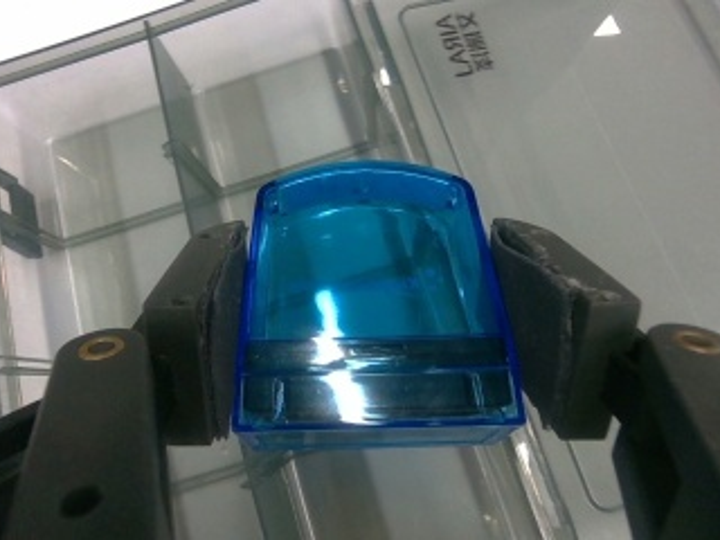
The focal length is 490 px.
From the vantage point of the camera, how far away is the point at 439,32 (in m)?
0.193

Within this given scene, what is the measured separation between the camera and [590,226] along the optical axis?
6.82 inches

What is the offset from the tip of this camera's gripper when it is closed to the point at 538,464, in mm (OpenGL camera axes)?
(52, -53, -40)

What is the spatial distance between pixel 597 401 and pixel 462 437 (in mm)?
22

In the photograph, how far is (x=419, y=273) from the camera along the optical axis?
0.306 feet

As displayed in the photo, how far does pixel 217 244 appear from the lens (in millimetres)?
91

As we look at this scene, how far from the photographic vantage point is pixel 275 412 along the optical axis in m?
0.081

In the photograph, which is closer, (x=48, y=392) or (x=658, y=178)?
(x=48, y=392)

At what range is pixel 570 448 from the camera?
6.22 inches

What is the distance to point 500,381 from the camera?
0.082 meters

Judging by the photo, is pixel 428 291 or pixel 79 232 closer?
pixel 428 291

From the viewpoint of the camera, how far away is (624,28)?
0.190m

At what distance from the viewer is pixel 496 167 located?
179 millimetres

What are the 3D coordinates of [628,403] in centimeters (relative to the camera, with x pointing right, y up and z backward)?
(3.9, -2.0, -7.4)

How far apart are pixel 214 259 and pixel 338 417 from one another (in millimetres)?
34

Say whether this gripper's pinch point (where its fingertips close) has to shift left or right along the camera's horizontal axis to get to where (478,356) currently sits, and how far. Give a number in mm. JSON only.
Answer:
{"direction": "right", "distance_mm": 18}

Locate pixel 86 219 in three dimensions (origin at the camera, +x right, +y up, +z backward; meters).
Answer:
(-0.106, 0.020, -0.184)

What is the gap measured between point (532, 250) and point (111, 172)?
0.545 ft

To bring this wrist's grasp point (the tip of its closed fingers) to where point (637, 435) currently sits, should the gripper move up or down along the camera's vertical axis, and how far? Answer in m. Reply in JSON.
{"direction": "down", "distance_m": 0.017}

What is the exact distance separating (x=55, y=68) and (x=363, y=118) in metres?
0.108

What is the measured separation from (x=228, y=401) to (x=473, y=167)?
13.0cm

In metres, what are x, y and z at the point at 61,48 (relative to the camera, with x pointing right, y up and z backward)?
(-0.098, 0.073, -0.154)

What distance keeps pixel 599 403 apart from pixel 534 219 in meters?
0.105

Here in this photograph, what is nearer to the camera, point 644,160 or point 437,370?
point 437,370

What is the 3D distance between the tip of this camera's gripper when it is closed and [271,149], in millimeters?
98

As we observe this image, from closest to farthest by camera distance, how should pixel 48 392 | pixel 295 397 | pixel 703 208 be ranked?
pixel 48 392 → pixel 295 397 → pixel 703 208

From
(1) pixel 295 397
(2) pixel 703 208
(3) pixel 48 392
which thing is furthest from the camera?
(2) pixel 703 208
